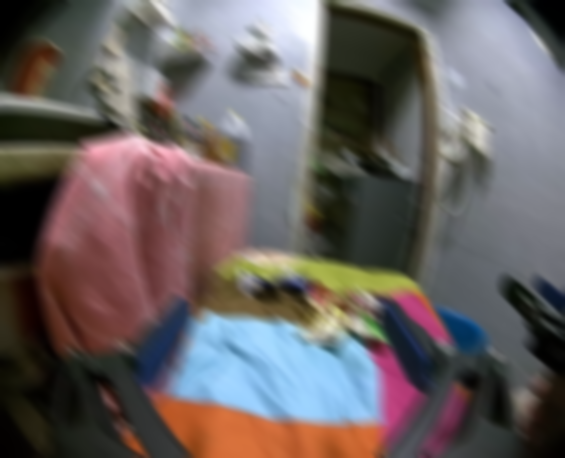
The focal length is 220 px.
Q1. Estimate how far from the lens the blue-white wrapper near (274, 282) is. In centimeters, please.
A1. Depth: 38.4 centimeters.

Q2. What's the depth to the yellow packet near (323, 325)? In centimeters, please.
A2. Roughly 28.4 centimeters.

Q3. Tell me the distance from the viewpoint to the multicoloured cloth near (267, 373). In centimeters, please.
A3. I'd estimate 21.3 centimeters.

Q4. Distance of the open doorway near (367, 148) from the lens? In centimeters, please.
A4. About 204.2 centimeters.

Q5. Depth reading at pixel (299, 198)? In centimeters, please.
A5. I'd say 93.1 centimeters.

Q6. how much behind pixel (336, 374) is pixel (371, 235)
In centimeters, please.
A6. My estimate is 111.4 centimeters.

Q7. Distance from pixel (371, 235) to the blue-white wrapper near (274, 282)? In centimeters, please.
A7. Approximately 111.5 centimeters.

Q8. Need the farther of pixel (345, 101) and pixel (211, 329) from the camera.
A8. It's pixel (345, 101).

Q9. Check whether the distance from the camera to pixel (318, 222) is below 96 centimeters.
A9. no

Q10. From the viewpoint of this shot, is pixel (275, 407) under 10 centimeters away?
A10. no

